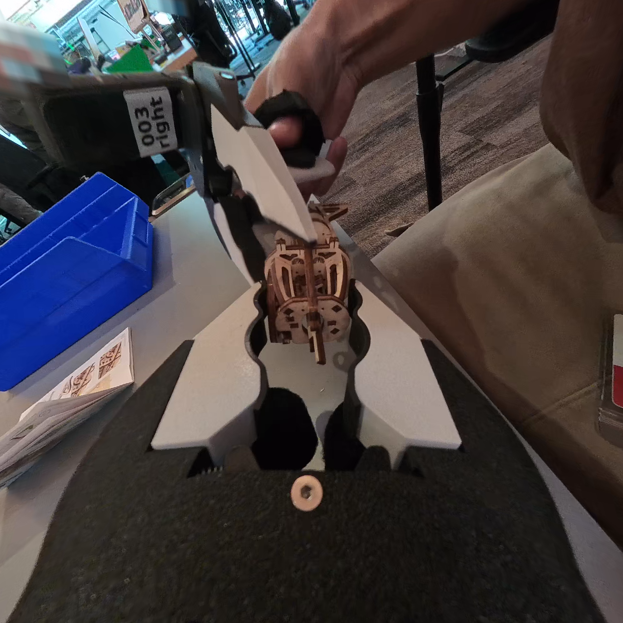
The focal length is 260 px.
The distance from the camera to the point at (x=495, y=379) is 0.193 meters.
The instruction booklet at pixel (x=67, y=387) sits 0.306 meters from the camera.
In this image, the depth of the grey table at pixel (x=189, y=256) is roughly 0.358 meters.
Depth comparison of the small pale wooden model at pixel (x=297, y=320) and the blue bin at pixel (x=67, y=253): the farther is the blue bin.
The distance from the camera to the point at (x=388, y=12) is 0.185 meters.
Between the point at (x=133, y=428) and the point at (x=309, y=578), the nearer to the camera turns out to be the point at (x=309, y=578).
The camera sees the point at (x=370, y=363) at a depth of 0.084 meters.
